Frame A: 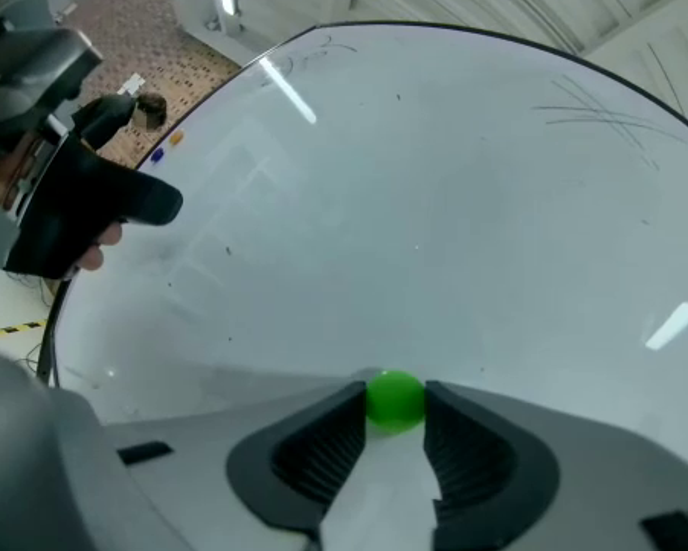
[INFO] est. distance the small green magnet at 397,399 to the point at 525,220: 13.0 cm.
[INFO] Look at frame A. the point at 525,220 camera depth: 11.2 cm.
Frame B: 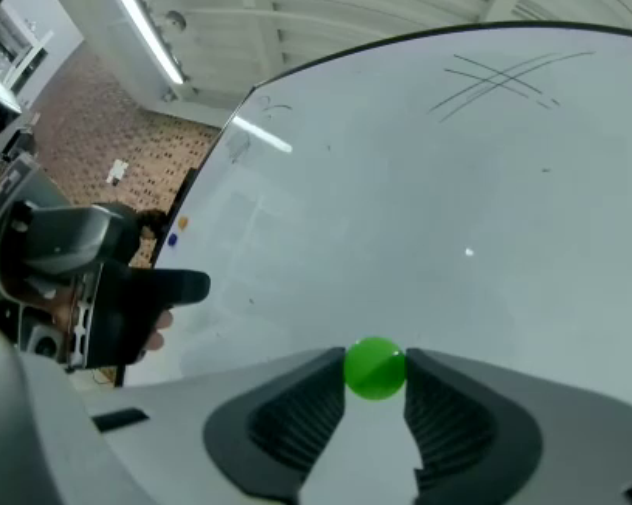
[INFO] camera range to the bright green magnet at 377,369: 10.8 cm.
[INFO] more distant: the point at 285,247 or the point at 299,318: The point at 285,247.
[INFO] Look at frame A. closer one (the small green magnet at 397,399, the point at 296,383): The small green magnet at 397,399.
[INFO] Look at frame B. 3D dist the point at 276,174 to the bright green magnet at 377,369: 29.5 cm.
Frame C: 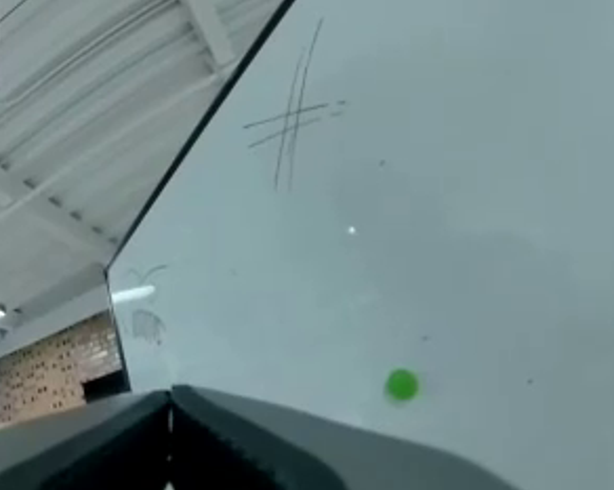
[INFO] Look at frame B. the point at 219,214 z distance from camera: 39.8 cm.
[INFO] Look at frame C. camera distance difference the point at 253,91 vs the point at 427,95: 13.5 cm.
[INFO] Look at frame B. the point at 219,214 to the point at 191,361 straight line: 23.0 cm.
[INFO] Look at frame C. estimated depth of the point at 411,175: 33.1 cm.
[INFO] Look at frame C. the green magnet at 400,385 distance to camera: 31.7 cm.
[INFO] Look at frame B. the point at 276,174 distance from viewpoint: 33.3 cm.
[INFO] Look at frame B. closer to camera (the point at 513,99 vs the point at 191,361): The point at 513,99.
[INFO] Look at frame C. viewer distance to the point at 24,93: 108.5 cm.
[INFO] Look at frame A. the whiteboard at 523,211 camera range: 11.4 cm.
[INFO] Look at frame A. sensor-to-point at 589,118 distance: 11.4 cm.
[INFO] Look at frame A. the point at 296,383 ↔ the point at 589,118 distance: 33.7 cm.
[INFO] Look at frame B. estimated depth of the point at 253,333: 25.8 cm.
